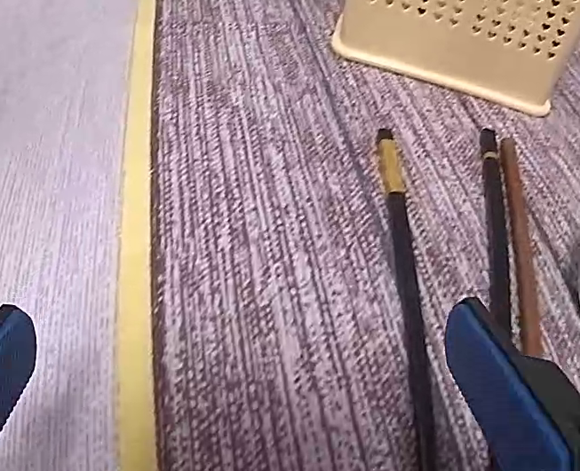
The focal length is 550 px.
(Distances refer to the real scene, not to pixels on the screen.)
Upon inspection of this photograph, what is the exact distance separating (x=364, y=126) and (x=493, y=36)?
0.294ft

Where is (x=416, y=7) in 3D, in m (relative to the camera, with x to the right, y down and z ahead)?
(0.067, -0.114, 0.256)

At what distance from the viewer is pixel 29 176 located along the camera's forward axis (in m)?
0.193

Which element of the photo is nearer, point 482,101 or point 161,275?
point 161,275

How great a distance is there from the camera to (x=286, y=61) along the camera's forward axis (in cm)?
27.2

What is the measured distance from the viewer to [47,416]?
5.40 inches

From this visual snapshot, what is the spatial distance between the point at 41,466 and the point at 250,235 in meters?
0.106

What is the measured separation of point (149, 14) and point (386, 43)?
13.5cm

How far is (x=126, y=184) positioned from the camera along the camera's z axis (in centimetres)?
20.0

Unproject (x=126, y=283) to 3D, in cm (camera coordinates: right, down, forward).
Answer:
(-5.2, 1.6, 17.1)

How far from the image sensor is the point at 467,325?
0.363 ft

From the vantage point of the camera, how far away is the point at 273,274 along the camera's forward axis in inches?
7.26

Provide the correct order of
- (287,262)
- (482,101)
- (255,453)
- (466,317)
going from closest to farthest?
(466,317) → (255,453) → (287,262) → (482,101)

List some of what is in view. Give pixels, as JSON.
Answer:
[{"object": "yellow band", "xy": [142, 181]}, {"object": "gold band", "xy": [392, 165]}]

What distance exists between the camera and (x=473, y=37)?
0.258m

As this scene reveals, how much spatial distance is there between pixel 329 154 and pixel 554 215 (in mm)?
107

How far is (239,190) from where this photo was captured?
207 mm

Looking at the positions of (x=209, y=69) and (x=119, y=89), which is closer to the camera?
(x=119, y=89)
